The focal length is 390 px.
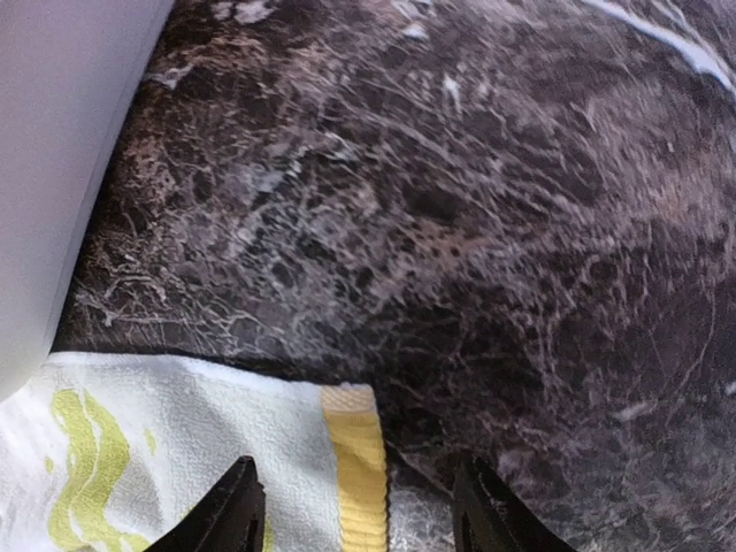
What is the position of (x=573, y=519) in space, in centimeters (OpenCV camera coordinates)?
(6.3, 7.1, 8.8)

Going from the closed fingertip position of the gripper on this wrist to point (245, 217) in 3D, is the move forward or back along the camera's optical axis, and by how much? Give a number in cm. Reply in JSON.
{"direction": "forward", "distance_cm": 1.7}

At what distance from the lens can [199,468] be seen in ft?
0.35

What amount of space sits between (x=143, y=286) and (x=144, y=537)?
0.09 metres

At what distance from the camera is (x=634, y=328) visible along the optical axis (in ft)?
0.28

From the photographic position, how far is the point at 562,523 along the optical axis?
3.49 inches

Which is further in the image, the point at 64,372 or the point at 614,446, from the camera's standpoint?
the point at 64,372

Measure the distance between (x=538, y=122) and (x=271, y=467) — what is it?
4.81 inches

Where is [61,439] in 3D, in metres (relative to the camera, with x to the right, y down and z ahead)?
(-0.134, 0.074, 0.134)

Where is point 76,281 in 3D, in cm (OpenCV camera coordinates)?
(-11.3, 0.2, 13.1)

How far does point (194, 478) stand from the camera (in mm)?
107

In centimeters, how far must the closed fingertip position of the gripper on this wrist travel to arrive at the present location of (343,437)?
1.2

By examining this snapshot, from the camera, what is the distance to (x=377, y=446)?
0.10m

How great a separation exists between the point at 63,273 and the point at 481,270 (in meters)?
0.14

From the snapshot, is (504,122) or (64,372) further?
(64,372)

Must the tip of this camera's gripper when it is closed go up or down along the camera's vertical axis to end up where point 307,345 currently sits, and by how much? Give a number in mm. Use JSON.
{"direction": "up", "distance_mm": 33}

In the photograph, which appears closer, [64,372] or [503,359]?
[503,359]

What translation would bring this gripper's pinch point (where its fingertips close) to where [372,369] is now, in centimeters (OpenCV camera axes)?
(0.4, -2.7, 0.9)

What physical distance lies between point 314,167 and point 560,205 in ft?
0.22

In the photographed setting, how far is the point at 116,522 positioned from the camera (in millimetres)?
110

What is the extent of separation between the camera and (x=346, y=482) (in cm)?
10.2

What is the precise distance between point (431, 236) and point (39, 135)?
0.11m

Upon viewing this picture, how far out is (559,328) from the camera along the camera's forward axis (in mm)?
90

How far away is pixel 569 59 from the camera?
0.09 m

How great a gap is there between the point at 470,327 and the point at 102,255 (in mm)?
129
